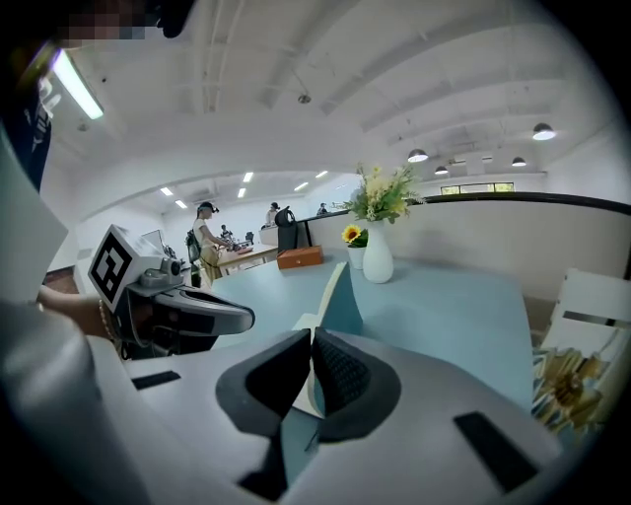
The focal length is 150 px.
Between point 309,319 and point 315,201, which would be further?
point 315,201

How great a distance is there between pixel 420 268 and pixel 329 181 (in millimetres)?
5808

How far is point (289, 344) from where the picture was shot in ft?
0.27

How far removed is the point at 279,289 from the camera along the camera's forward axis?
1.832ft

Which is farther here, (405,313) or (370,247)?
(370,247)

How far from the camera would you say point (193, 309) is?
0.373 ft

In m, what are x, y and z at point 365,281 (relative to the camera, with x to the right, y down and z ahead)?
(0.177, 0.086, 0.494)

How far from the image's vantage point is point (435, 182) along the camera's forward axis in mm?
3898

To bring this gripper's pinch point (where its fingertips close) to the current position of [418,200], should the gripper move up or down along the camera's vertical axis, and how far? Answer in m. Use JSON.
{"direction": "up", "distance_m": 0.209}

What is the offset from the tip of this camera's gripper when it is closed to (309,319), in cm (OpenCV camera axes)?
(-0.5, 9.9, 24.0)

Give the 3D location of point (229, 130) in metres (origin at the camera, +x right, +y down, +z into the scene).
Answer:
(-1.511, -2.251, 1.972)

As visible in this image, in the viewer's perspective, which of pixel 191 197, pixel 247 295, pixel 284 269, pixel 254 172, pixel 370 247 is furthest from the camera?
pixel 191 197

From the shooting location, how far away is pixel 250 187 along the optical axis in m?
5.04

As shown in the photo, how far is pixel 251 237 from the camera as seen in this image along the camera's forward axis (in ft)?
17.54

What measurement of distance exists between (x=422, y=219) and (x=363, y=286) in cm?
38.2

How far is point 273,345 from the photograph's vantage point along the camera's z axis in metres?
0.08

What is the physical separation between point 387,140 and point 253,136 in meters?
3.97

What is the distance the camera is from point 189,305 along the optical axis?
0.11m

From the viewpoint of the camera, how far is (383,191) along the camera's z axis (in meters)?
0.33

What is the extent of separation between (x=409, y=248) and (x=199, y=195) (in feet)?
20.83

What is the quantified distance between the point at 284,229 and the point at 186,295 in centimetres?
127.2

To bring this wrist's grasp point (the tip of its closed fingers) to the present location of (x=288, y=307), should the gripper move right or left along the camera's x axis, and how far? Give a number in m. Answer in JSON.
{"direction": "left", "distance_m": 0.069}

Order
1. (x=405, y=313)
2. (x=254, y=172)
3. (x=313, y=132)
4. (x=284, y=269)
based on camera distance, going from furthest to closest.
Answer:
(x=313, y=132) > (x=254, y=172) > (x=284, y=269) > (x=405, y=313)

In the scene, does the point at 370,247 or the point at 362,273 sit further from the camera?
the point at 362,273

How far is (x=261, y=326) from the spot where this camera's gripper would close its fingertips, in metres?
0.30

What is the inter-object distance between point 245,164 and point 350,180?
4.25 meters

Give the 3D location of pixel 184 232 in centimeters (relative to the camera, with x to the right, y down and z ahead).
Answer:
(-467.5, -88.5, 437.3)
